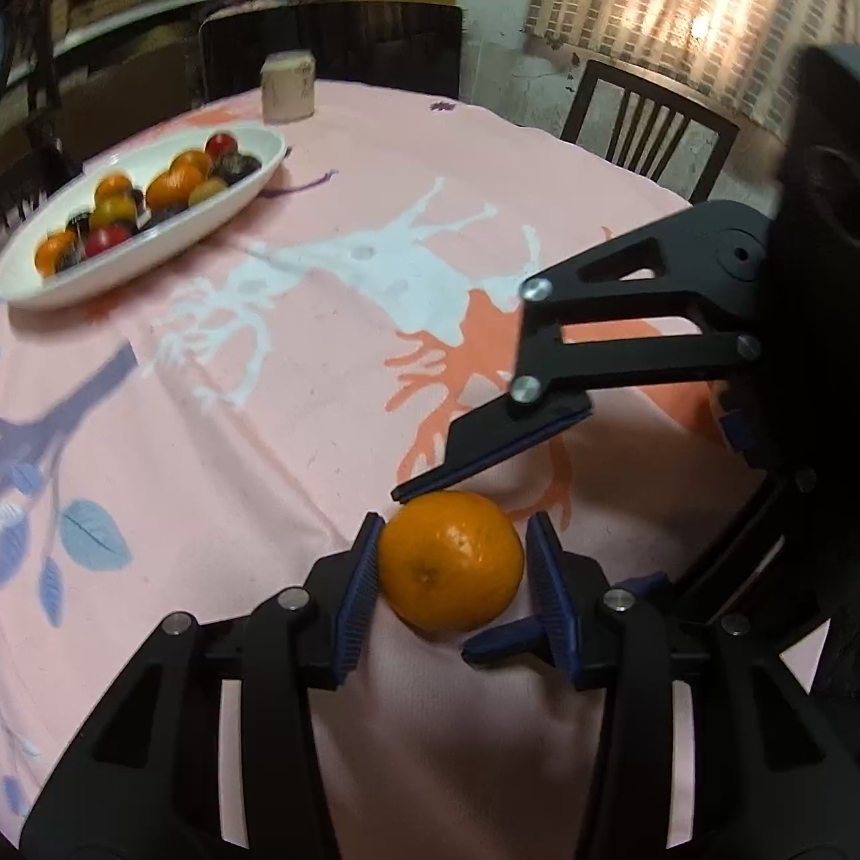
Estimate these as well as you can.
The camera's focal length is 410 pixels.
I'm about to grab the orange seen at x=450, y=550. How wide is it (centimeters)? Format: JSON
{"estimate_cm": 3.8}
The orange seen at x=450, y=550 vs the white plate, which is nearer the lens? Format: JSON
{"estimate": "orange"}
